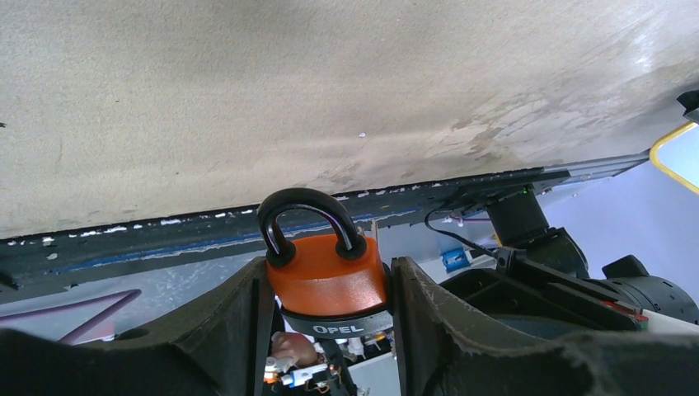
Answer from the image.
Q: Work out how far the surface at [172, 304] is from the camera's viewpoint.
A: Approx. 0.535m.
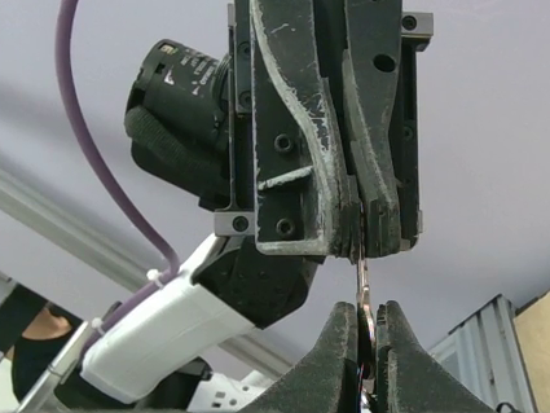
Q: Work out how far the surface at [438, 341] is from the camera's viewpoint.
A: Approx. 0.783m.
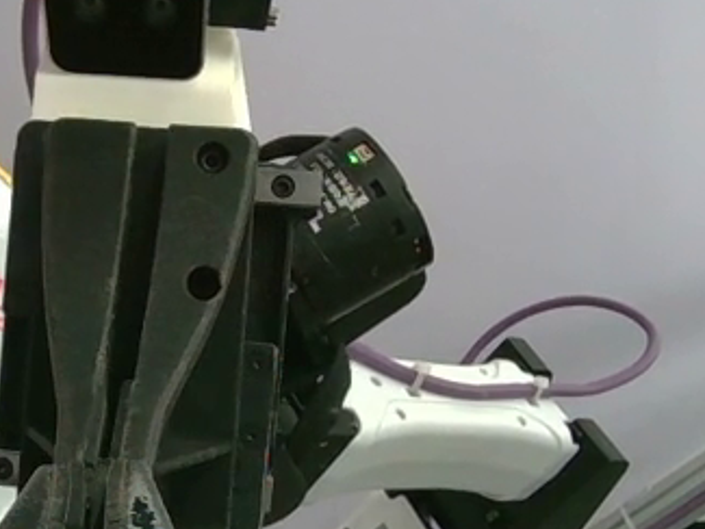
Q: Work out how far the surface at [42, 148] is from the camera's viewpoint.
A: Approx. 0.220m.
